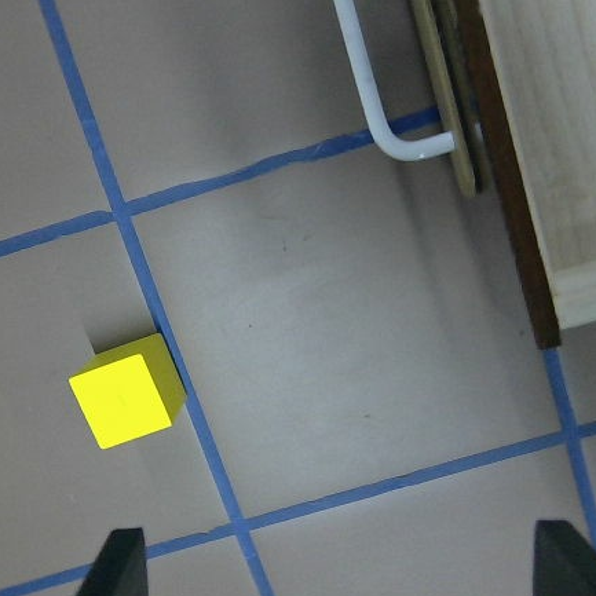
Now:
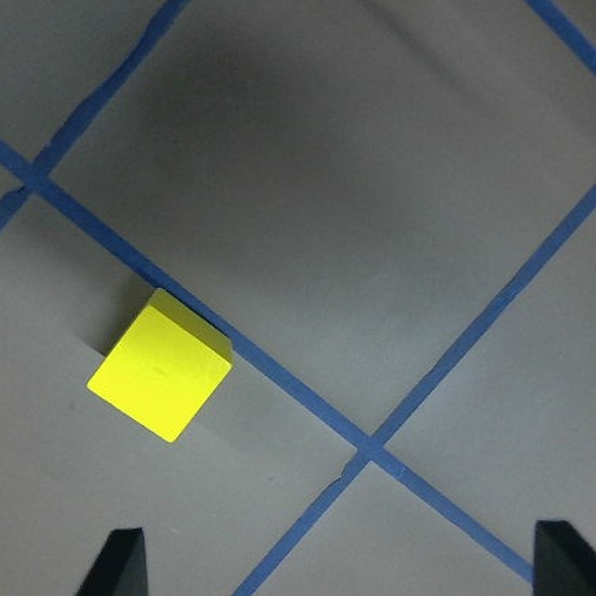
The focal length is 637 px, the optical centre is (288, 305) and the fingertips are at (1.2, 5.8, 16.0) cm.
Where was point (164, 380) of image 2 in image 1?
[121, 407]
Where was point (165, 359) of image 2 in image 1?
[130, 393]
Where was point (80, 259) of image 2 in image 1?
[118, 283]
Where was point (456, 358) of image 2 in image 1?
[335, 502]
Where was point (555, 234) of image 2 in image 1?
[454, 463]
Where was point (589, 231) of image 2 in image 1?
[482, 474]
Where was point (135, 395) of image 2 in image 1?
[96, 406]
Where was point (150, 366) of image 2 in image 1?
[117, 393]
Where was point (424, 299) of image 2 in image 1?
[335, 450]
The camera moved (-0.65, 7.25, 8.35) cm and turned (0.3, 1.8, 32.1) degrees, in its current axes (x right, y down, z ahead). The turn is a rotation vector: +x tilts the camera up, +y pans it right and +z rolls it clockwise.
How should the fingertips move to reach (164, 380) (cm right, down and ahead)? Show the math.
In image 1: (121, 407)
Lens distortion: small
With the camera's turn undone = (121, 407) rotated by (-0.3, -1.8, -32.1) degrees = (182, 490)
Disparity in y = 490 - 380 = 110 px
Pixels from centre = 490 - 305 = 185 px
Depth = (focal length * move down - pixels from centre * move ahead) / disparity = (637 * 7.25 - 185 * 8.35) / 110 = (4618.25 - 1544.75) / 110 = 3073.5 / 110 = 27.9 cm
Right of the camera = (x - centre x) * depth / focal length = (164 - 288) * 27.9 / 637 = -5.4 cm
Down from the camera = (y - centre y) * depth / focal length = (380 - 305) * 27.9 / 637 = 3.3 cm
From the fingertips = (right, down, depth) - fingertips = (-5.4, 3.3, 27.9) - (1.2, 5.8, 16.0) = (-6.6, -2.5, 11.9) cm
Between the fingers? no
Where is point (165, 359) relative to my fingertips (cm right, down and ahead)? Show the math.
In image 1: (130, 393)
Lens distortion: small
With the camera's turn undone = (130, 393) rotated by (-0.3, -1.8, -32.1) degrees = (182, 473)
Disparity in y = 473 - 359 = 114 px
Pixels from centre = 473 - 305 = 168 px
Depth = (focal length * move down - pixels from centre * move ahead) / disparity = (637 * 7.25 - 168 * 8.35) / 114 = (4618.25 - 1402.8) / 114 = 3215.45 / 114 = 28.2 cm
Right of the camera = (x - centre x) * depth / focal length = (165 - 288) * 28.2 / 637 = -5.4 cm
Down from the camera = (y - centre y) * depth / focal length = (359 - 305) * 28.2 / 637 = 2.4 cm
From the fingertips = (right, down, depth) - fingertips = (-5.4, 2.4, 28.2) - (1.2, 5.8, 16.0) = (-6.6, -3.4, 12.2) cm
Between the fingers? no
